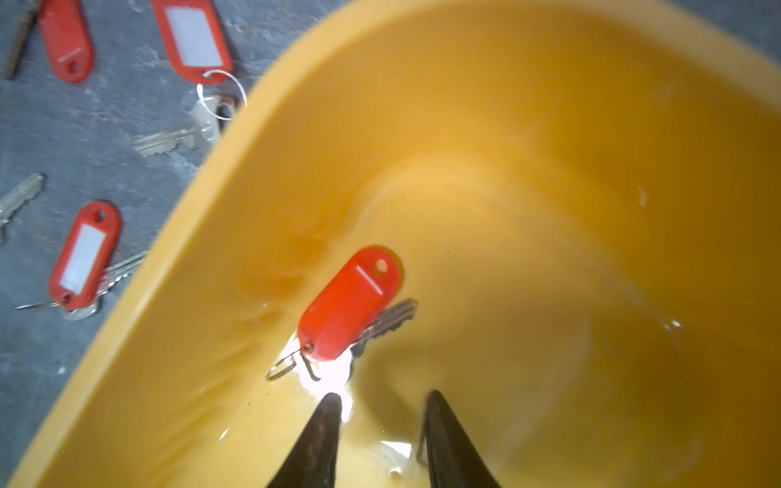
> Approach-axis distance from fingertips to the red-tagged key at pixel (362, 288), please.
0.025m
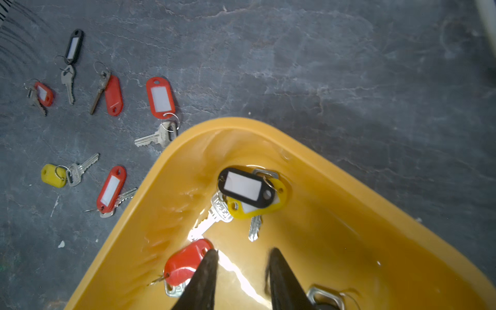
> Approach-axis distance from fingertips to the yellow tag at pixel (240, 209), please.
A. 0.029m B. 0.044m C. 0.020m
B. 0.044m
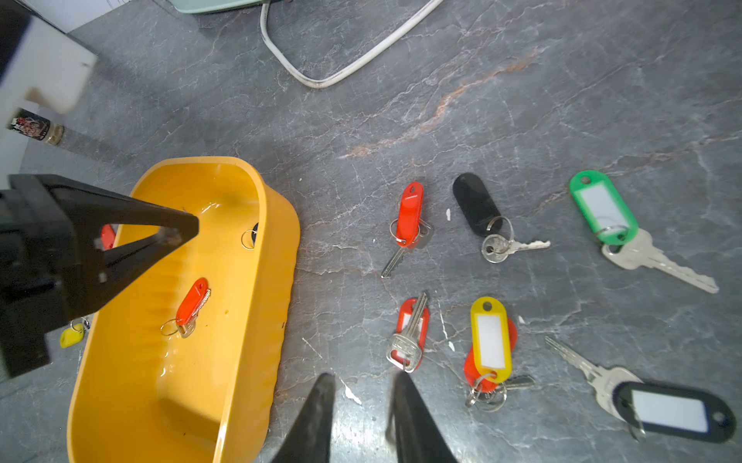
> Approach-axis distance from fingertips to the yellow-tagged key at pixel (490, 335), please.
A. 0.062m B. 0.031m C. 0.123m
A. 0.062m
